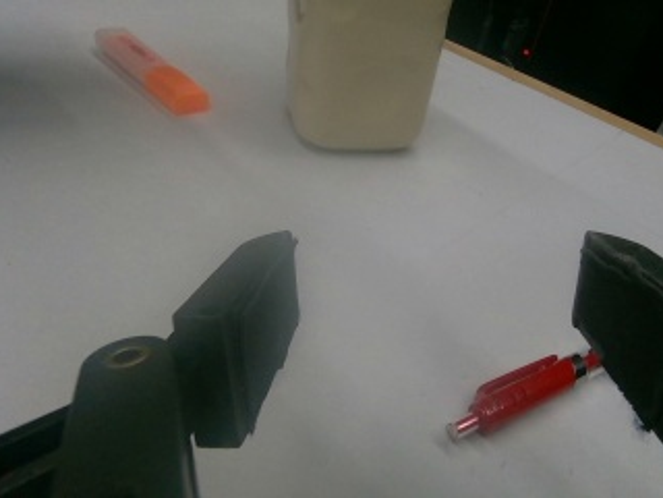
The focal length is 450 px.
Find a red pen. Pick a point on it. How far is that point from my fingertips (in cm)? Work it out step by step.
Where the fingertips would meet: pixel (436, 275), depth ~ 11.2 cm
Red pen: pixel (529, 386), depth ~ 16.0 cm
Forward = object depth - fingertip depth = 16.0 - 11.2 = 4.8 cm
Right of the fingertips ~ 3.7 cm
Down from the fingertips ~ 4.3 cm
Straight-line distance = sqrt(forward**2 + right**2 + down**2) = sqrt(4.8**2 + 3.7**2 + 4.3**2) = 7.4 cm
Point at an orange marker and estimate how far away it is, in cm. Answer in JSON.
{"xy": [164, 81], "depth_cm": 28.2}
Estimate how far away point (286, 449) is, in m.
0.137
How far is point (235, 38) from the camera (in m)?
0.398
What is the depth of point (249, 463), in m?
0.132
